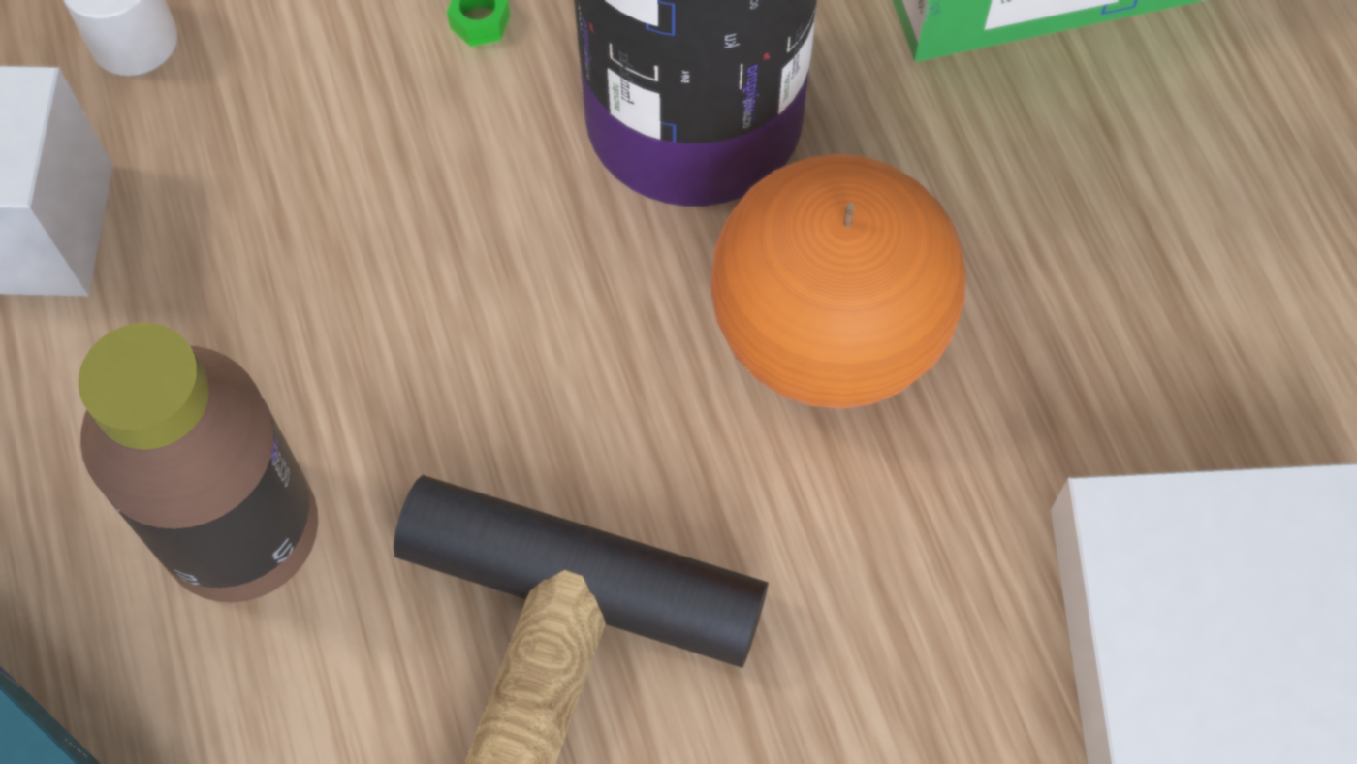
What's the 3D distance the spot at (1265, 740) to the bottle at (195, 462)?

30.3 centimetres

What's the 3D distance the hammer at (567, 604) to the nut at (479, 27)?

21.7 centimetres

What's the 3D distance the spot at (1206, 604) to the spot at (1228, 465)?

6.6 centimetres

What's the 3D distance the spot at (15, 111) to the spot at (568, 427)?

19.6 centimetres

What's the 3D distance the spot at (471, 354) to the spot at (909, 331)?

14.8 centimetres

